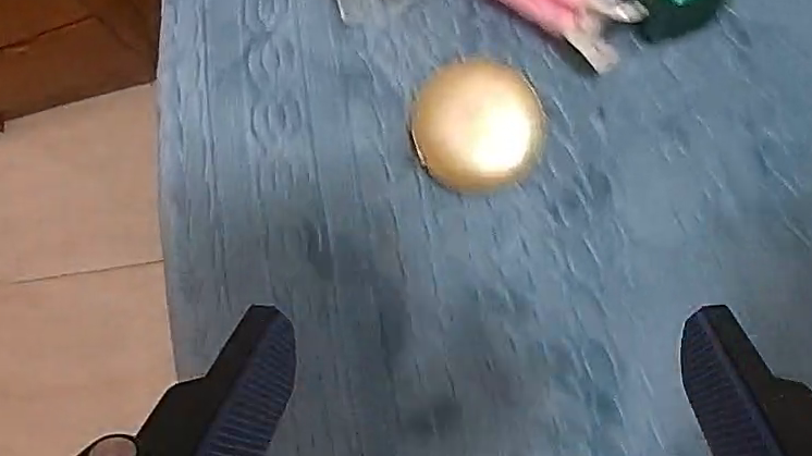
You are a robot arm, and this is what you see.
The width across the gold disc @ (475, 127) works out to 5.5 cm.
